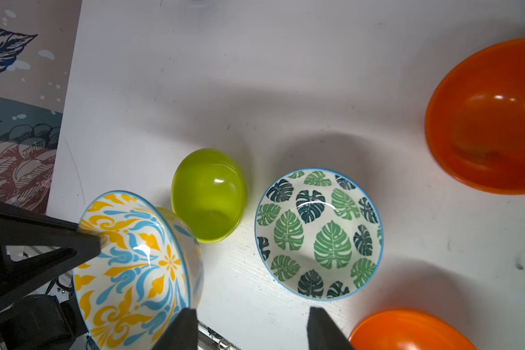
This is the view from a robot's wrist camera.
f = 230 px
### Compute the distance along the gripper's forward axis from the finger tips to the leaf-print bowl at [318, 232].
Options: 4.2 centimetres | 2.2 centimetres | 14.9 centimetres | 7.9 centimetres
14.9 centimetres

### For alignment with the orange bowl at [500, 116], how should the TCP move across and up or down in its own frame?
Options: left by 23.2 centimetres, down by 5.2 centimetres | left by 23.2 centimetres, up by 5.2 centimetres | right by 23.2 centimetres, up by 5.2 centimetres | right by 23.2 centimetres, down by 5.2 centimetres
right by 23.2 centimetres, up by 5.2 centimetres

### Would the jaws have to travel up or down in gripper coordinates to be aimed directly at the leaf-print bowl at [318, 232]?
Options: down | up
down

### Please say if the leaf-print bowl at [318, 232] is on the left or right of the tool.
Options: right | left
right

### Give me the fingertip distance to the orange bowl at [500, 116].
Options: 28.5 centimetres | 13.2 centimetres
28.5 centimetres

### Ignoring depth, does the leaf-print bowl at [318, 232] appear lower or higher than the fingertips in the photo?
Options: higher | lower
higher

